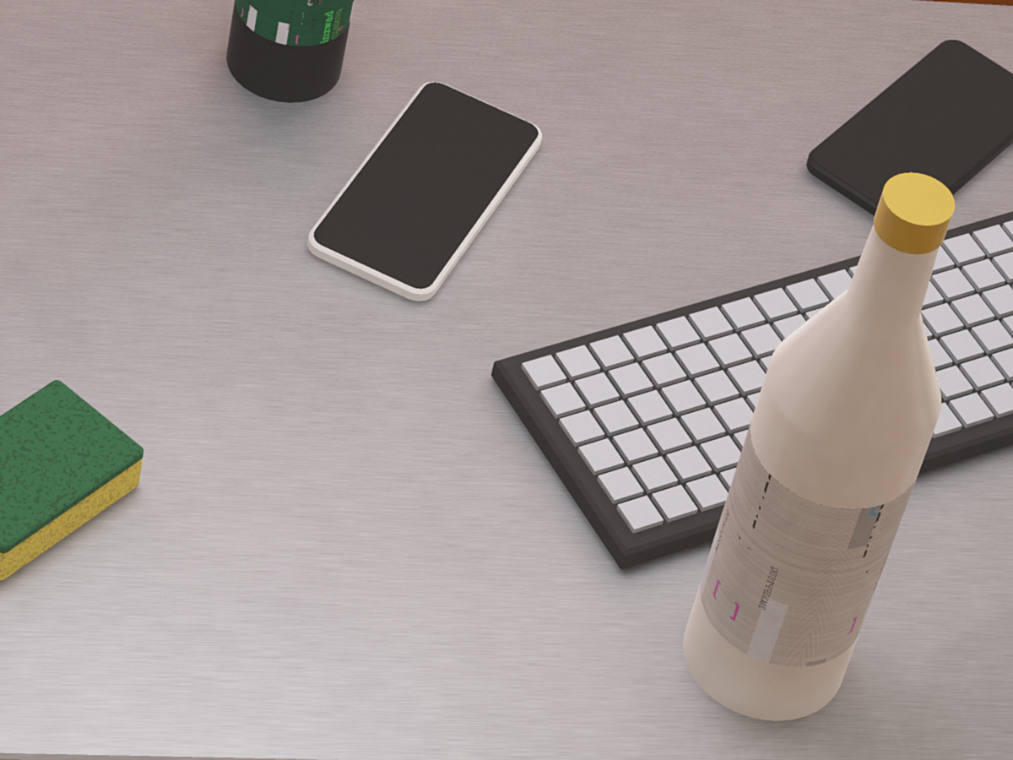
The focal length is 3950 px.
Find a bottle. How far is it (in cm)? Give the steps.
Position in the image: (824, 476)
Opposite edges: (752, 417), (918, 472)
Size in pixels = √((918 - 752)² + (472 - 417)²) = 175 px
Physical size ≈ 7.5 cm
Depth = focal length × physical size / size in pixels = 3950 × 7.5 / 175 = 169.3 cm
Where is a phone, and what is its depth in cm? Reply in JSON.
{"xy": [922, 127], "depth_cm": 207.8}
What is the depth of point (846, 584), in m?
1.74
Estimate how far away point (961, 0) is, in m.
3.46
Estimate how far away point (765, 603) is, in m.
1.75
